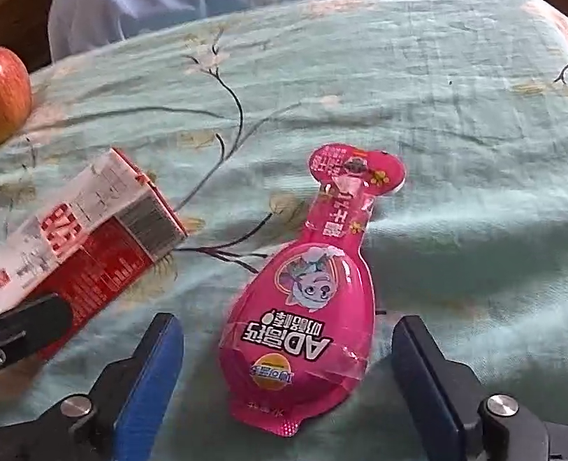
**Question:** Assess if the surface at x=52, y=163 is at a larger distance from the camera than the surface at x=434, y=131. Answer yes or no.
**Answer:** Yes.

**Question:** Assess if the surface at x=284, y=367 is at a larger distance from the camera than the surface at x=28, y=302. Answer yes or no.
**Answer:** No.

**Question:** Assess if the surface at x=330, y=17 is at a larger distance from the camera than the surface at x=501, y=255. Answer yes or no.
**Answer:** Yes.

**Question:** Give me the depth of the surface at x=470, y=308. Report lengths in m. A rough figure will do. Just the number.
**Answer:** 0.12

**Question:** Distance, the surface at x=501, y=255 to the surface at x=470, y=308 in m? A rough figure will do. Just the number.
**Answer:** 0.02

